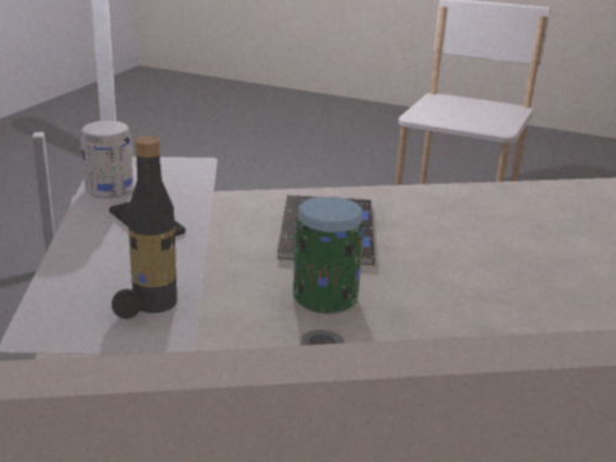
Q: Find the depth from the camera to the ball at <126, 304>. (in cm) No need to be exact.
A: 97 centimetres
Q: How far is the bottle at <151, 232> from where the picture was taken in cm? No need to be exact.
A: 96 centimetres
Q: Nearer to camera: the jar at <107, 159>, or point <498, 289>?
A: Point <498, 289>
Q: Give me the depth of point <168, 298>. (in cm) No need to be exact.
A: 101 centimetres
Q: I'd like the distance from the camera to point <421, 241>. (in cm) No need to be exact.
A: 124 centimetres
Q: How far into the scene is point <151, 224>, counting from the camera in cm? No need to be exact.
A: 95 centimetres
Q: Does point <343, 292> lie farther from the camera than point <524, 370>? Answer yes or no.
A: Yes
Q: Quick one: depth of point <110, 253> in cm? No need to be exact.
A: 115 centimetres
